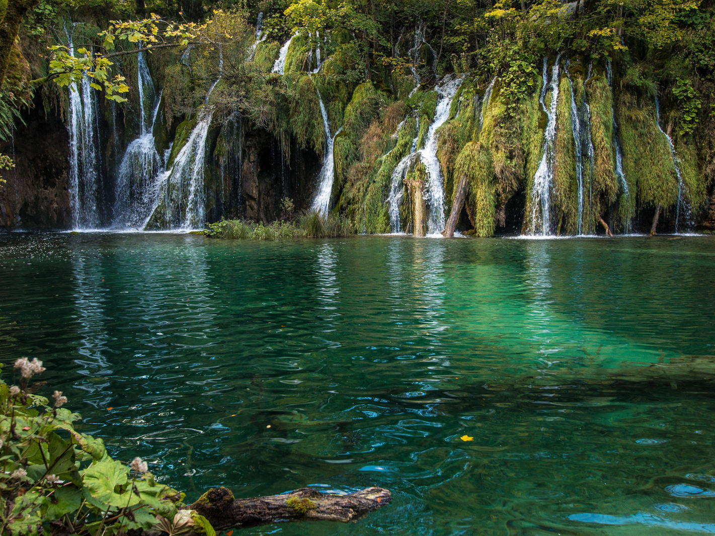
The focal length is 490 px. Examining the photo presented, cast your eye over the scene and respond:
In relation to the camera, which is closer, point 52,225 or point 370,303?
point 370,303

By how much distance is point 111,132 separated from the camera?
2504cm

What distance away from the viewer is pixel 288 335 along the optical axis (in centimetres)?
528

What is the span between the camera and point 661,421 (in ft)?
10.3

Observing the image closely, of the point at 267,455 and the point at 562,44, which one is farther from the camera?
the point at 562,44

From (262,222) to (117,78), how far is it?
1739 cm

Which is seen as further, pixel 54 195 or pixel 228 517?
pixel 54 195

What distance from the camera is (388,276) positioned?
8.92m

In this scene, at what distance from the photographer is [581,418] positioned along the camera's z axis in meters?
3.21

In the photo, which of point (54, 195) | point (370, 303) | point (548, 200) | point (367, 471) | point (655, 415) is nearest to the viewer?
point (367, 471)

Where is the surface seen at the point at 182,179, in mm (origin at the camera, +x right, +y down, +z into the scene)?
(-8223, -4158, 22992)

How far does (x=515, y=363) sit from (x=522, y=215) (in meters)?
15.8

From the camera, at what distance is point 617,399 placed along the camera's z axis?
352 cm

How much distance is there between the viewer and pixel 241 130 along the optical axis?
2354 cm

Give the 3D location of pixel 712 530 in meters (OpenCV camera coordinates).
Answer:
(1.50, 1.11, 2.08)

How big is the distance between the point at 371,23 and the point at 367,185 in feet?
29.5

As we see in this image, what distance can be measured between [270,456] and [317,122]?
21.9 meters

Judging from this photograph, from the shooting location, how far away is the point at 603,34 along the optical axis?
18469mm

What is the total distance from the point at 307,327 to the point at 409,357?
1555mm

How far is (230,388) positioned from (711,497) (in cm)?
303

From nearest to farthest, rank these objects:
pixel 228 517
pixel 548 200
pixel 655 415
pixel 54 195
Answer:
pixel 228 517, pixel 655 415, pixel 548 200, pixel 54 195

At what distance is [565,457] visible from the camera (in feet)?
8.93

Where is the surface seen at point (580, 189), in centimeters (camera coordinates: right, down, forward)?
(806, -284, 1773)
